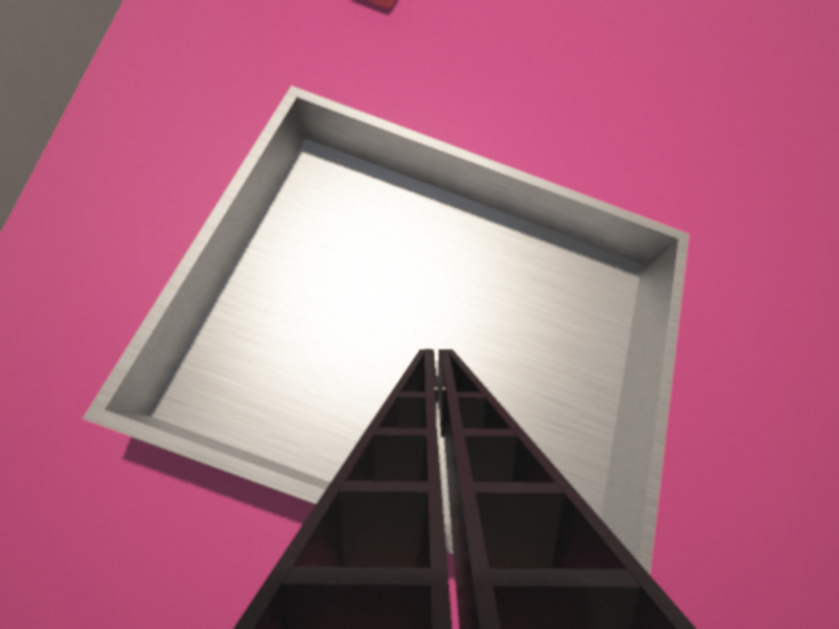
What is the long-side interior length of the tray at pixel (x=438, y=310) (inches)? 9
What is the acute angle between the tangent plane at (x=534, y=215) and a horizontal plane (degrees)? 89
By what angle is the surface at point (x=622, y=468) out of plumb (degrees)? 0
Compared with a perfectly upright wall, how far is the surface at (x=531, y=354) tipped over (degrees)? 90
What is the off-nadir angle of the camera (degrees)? 19
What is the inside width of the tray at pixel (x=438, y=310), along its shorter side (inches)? 7
